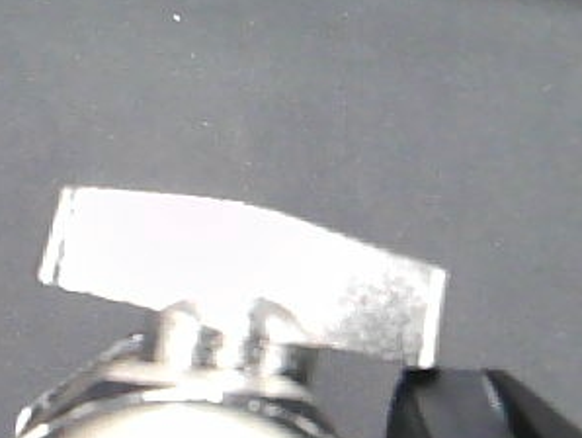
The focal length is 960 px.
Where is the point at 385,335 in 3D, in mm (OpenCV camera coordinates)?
(11, 14, 119)

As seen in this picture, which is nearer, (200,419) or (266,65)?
(200,419)

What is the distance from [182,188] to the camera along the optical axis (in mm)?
599

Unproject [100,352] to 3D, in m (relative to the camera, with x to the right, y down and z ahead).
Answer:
(-0.104, 0.073, 0.524)

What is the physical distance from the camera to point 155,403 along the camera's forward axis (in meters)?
0.100

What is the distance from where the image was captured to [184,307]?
4.85 inches

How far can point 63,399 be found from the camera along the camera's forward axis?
0.107 meters

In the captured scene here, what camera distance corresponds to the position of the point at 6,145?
60.6 cm

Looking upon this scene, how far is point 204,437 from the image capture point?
0.092 meters

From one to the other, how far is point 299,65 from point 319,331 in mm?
584

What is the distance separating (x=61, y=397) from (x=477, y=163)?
57.1cm

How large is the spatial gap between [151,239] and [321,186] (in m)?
0.494

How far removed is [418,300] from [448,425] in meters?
0.023

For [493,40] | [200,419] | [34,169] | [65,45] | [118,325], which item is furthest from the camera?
[493,40]

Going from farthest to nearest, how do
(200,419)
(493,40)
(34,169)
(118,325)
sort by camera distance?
(493,40), (34,169), (118,325), (200,419)

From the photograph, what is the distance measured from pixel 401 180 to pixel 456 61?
0.420ft

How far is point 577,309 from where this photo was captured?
59.0cm

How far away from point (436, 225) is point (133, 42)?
25.0 cm

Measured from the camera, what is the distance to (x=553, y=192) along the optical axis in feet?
2.130

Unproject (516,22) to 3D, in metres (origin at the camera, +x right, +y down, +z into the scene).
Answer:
(0.168, -0.148, 0.749)

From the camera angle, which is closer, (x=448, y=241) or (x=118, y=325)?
(x=118, y=325)

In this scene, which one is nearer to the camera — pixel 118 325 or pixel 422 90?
pixel 118 325

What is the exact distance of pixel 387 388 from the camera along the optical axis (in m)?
0.525
